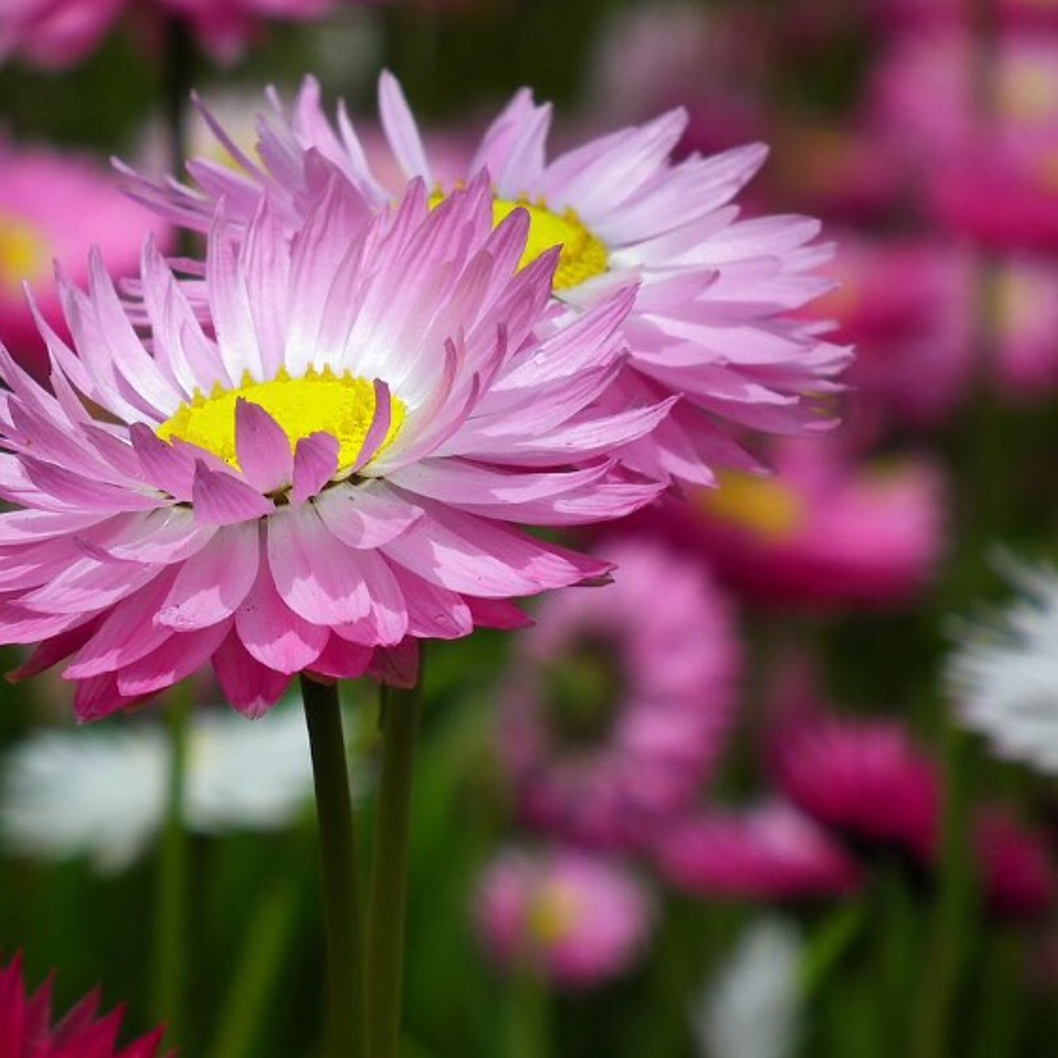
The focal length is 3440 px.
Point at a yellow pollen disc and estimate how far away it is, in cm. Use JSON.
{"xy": [289, 413], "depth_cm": 22.7}
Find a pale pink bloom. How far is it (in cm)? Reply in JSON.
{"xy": [287, 459], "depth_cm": 21.3}
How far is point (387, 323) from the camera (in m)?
0.224
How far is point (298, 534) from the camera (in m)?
0.213
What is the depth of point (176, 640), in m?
0.211
